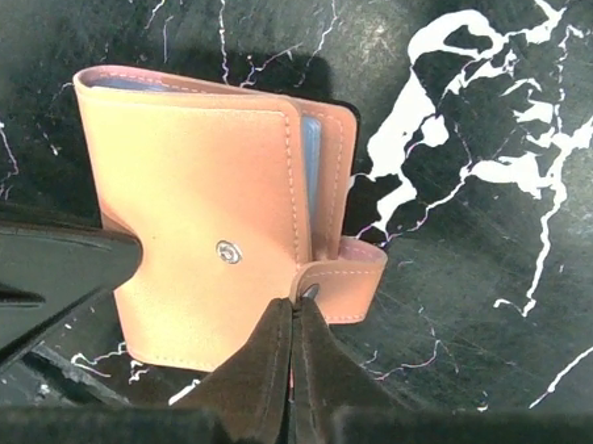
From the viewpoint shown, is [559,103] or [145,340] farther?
[145,340]

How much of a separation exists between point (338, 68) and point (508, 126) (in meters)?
0.046

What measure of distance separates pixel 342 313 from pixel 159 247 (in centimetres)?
6.3

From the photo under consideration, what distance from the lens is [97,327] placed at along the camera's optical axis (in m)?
0.237

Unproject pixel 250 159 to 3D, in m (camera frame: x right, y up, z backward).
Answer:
(-0.012, 0.017, -0.154)

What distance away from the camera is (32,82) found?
0.184 m

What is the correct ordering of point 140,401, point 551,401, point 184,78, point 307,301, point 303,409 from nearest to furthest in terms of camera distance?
1. point 303,409
2. point 307,301
3. point 184,78
4. point 551,401
5. point 140,401

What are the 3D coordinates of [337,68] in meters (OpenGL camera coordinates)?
(0.011, 0.040, -0.152)

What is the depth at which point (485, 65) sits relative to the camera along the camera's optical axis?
0.458 feet

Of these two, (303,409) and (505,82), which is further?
(505,82)

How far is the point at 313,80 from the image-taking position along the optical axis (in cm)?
15.5

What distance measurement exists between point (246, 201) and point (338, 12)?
56 mm

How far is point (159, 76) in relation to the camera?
162 millimetres

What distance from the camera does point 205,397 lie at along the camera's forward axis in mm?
82

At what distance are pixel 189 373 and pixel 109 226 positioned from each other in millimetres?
79

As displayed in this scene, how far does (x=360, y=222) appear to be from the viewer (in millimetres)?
173

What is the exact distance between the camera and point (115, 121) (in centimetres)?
16.1

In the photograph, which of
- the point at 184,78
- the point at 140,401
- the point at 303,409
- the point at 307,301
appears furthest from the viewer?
the point at 140,401

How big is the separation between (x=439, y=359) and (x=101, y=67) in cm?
14.0

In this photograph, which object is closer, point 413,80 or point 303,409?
point 303,409

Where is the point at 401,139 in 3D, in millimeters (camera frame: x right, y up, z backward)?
(29, 22, -156)

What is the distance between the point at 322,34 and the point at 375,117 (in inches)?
1.01

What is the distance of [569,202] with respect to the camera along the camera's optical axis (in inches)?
5.92
